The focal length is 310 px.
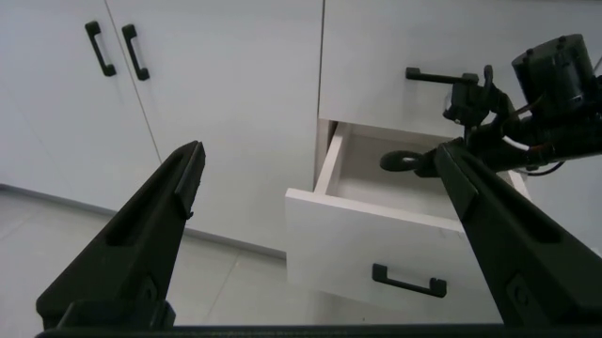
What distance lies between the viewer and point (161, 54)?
1.853 ft

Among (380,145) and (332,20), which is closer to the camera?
(332,20)

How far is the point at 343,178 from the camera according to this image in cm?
63.0

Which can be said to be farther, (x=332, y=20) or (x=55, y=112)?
(x=55, y=112)

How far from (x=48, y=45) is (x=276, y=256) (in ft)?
2.30

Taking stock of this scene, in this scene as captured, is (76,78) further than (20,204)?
No

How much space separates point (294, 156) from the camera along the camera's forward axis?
0.61 m

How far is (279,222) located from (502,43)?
21.39 inches

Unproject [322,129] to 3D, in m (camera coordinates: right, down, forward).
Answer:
(0.041, -0.089, 0.566)

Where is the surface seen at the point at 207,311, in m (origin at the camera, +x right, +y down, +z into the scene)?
(-0.232, 0.337, 0.782)

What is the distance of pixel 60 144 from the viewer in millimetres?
785

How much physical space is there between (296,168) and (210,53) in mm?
266

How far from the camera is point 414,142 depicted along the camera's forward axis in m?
0.69

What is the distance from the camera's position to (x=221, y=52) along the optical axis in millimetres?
531

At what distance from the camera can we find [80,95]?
673 millimetres

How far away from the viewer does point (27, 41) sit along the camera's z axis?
2.072 ft

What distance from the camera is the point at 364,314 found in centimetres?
77.0

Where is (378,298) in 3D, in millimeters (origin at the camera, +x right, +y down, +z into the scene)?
(120, 184, 472)

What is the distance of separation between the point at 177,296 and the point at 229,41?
642mm

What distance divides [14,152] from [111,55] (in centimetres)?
53.0

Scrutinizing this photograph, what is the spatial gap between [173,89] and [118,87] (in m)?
0.13

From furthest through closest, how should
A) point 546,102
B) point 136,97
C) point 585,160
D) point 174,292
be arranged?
point 174,292
point 136,97
point 585,160
point 546,102

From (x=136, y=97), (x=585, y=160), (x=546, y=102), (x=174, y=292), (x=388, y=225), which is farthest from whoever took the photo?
(x=174, y=292)
